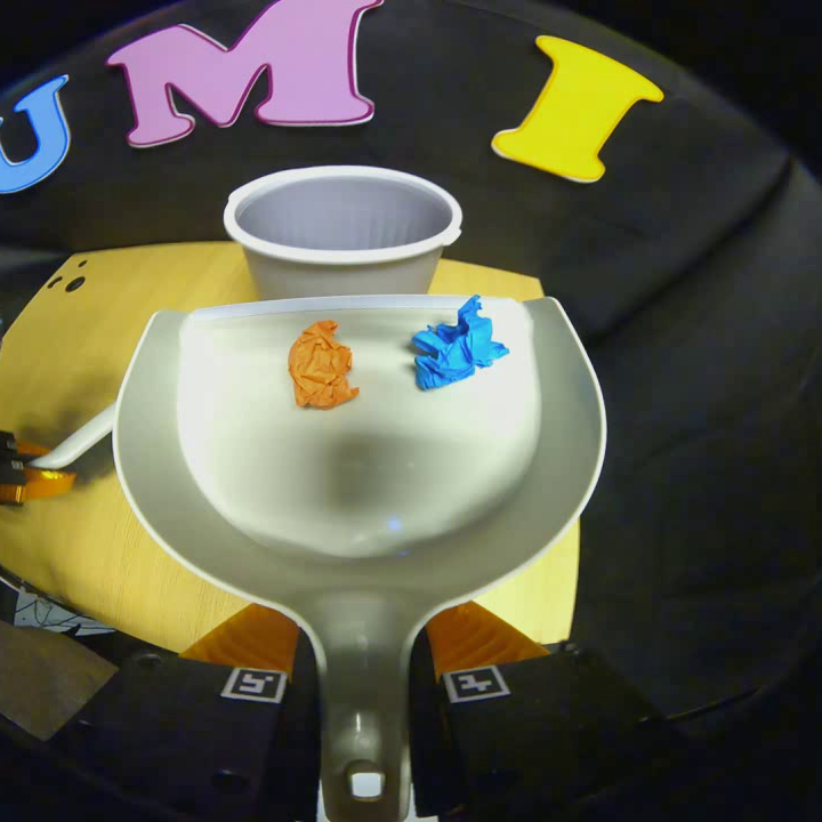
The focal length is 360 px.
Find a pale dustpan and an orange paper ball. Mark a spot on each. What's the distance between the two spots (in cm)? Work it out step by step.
Pale dustpan: at (360, 480), depth: about 16.6 cm
Orange paper ball: at (321, 364), depth: about 17.8 cm
Offset across the image: about 6.5 cm
Depth offset = 17.8 - 16.6 = 1.2 cm
Straight-line distance = sqrt(offset across the image^2 + depth offset^2) = sqrt(6.5^2 + 1.2^2) = 6.6 cm
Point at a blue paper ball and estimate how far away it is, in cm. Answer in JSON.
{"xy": [458, 346], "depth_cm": 16.9}
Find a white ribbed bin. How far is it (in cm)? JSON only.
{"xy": [343, 228], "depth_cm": 42.4}
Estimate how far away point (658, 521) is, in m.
0.413
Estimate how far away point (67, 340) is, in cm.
49.2
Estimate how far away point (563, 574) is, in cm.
37.1
